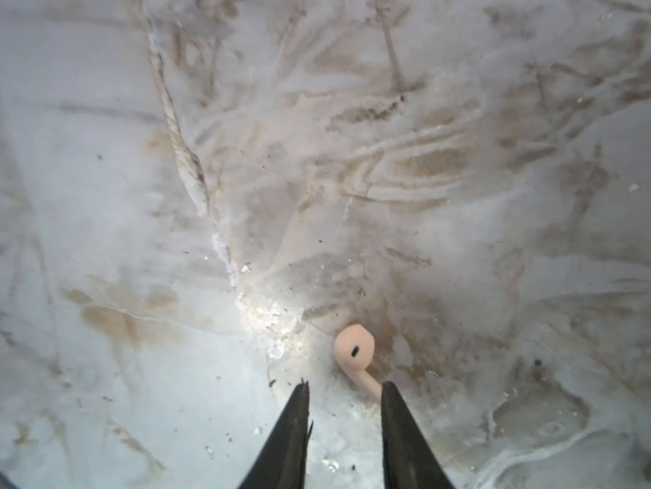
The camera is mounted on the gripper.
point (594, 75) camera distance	3.7 inches
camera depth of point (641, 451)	3.8 inches
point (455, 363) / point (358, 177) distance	3.2 inches
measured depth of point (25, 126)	5.5 inches
